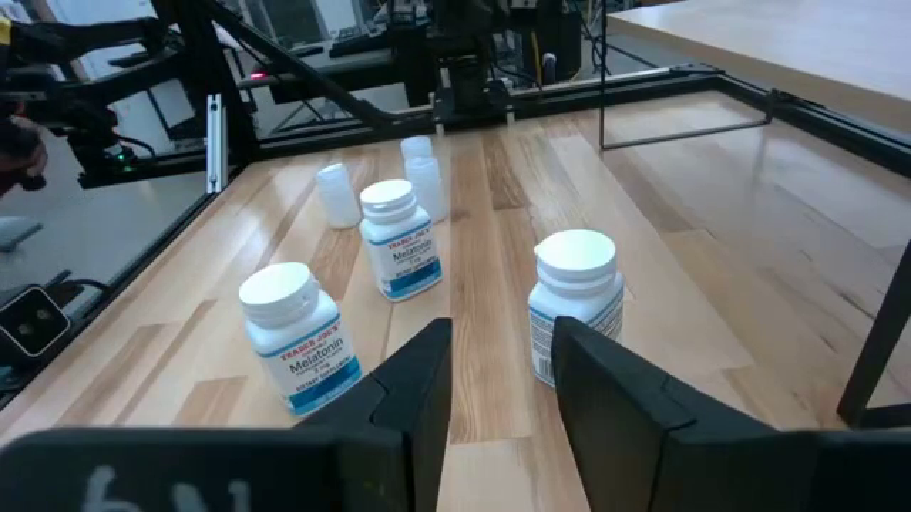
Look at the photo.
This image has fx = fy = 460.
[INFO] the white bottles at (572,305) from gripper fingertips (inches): 5
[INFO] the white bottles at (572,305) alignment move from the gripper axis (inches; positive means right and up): (2, -2)
